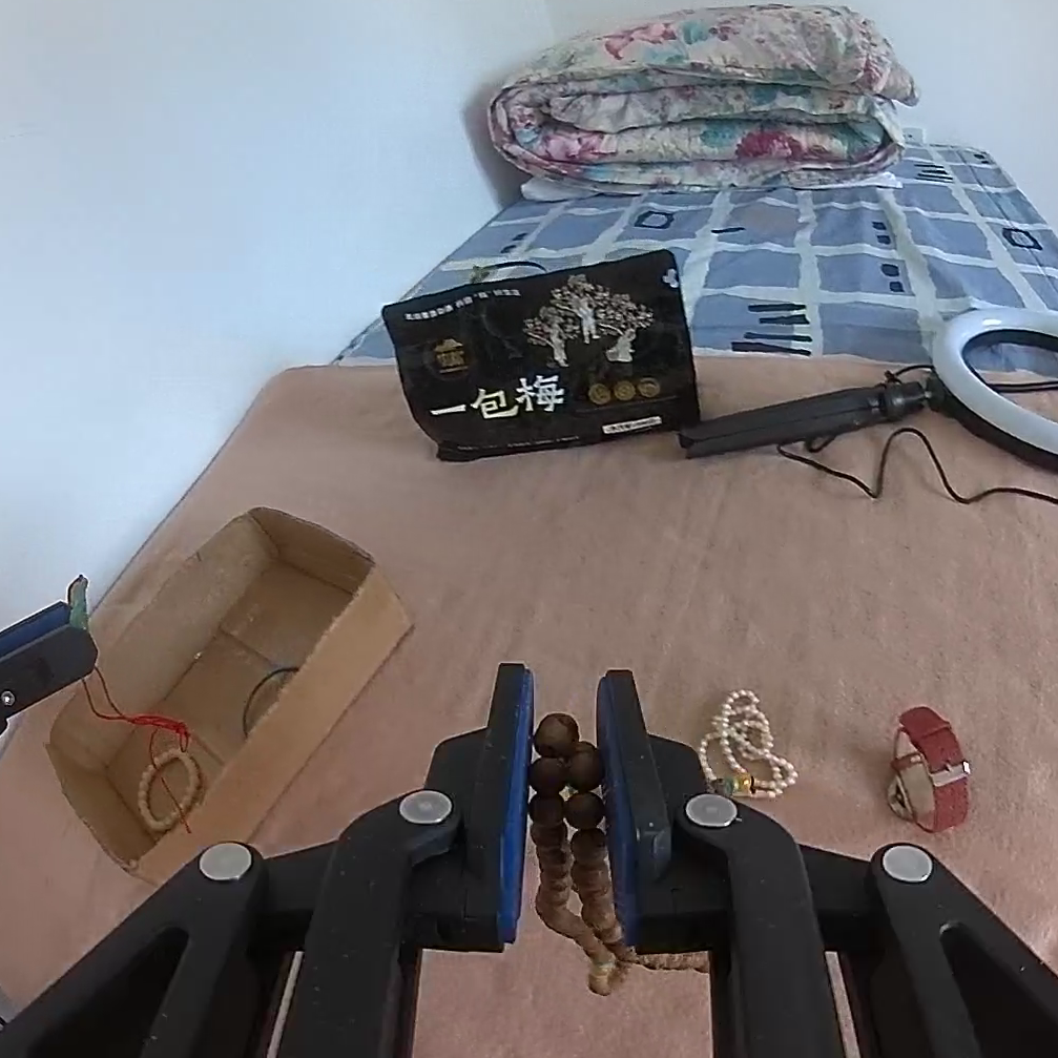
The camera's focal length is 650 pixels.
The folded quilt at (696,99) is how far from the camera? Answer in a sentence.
Judging by eye, the folded quilt at (696,99) is 90.1 centimetres from the camera.
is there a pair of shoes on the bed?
no, there aren't any shoes on it.
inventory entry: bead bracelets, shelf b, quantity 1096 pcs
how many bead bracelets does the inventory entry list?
1096 pcs
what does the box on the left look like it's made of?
cardboard
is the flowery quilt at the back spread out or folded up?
folded up
